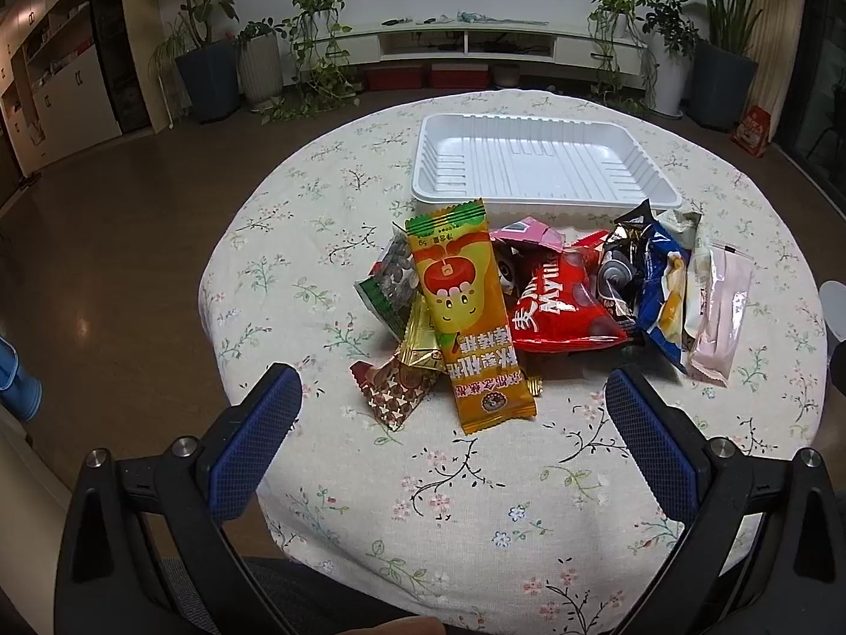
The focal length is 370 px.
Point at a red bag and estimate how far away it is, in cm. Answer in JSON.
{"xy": [561, 311], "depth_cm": 20.6}
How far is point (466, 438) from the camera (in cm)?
20.2
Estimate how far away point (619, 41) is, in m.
1.76
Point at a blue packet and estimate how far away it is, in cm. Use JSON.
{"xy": [662, 299], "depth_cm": 22.6}
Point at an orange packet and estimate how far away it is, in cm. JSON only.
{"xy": [465, 311], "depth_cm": 19.9}
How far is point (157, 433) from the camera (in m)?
0.70
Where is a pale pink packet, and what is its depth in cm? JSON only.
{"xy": [719, 317], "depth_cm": 22.4}
